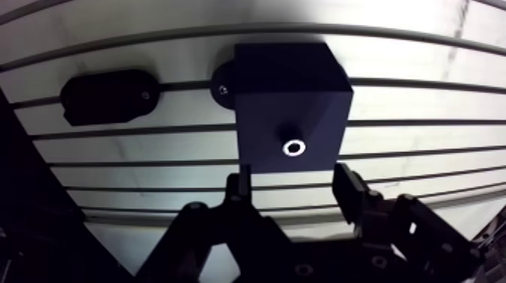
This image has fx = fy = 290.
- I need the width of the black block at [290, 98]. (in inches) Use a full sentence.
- Side to side, the width of the black block at [290, 98] is about 2.9 inches.
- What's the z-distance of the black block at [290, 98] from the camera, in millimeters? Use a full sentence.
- From where the picture was taken, the black block at [290, 98] is about 172 millimeters away.
